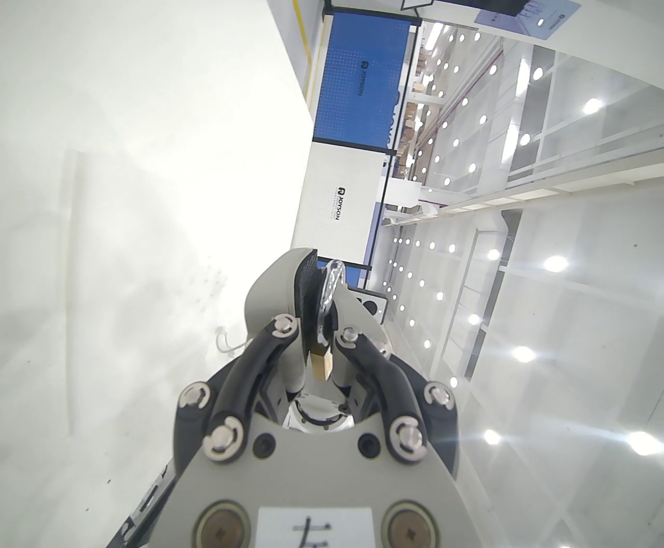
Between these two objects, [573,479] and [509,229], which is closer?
[573,479]

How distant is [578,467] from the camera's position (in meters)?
2.701

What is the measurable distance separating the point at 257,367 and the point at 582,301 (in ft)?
15.041

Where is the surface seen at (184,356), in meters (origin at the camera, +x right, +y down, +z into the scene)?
(-0.166, 0.098, 0.292)

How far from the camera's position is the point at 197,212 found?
252 mm

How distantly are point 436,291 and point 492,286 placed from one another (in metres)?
1.509

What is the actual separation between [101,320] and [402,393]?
0.207m

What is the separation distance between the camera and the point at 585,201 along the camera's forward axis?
10.517 feet

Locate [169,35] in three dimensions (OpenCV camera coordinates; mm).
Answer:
(-109, -170, 161)

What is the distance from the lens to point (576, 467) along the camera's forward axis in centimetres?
272.3

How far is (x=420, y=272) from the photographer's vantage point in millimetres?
6556

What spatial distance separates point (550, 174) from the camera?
3.465 metres

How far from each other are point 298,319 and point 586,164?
15.677 ft

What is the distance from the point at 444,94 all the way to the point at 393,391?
284.61 inches

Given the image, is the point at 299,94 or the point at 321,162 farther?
the point at 321,162

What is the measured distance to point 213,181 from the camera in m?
0.267

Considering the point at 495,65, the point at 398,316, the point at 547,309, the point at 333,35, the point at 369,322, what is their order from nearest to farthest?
the point at 369,322, the point at 333,35, the point at 547,309, the point at 495,65, the point at 398,316

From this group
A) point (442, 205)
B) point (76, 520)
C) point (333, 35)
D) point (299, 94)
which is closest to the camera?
point (76, 520)

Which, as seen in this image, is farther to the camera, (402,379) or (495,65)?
(495,65)

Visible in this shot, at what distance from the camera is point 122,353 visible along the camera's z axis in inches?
7.69

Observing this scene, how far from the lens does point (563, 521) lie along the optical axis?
2.656 m

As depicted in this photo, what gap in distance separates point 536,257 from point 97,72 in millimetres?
5110

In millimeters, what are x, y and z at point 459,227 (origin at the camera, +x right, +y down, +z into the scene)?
(3089, -1056, 5516)
